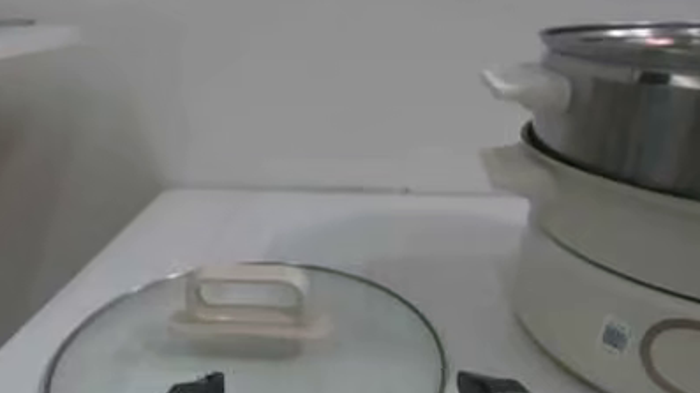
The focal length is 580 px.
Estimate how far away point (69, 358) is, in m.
0.42
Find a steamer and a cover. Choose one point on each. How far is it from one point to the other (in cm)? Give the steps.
Steamer: pixel (695, 182), depth ≈ 29.5 cm
Cover: pixel (245, 349), depth ≈ 43.1 cm
Difference across the image ≈ 26.9 cm
Depth difference = 43.1 − 29.5 = 13.6 cm
Distance = √(difference across the image² + depth difference²) = √(26.9² + 13.6²) = 30.1 cm
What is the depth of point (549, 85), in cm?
35.6
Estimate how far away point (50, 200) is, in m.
0.80
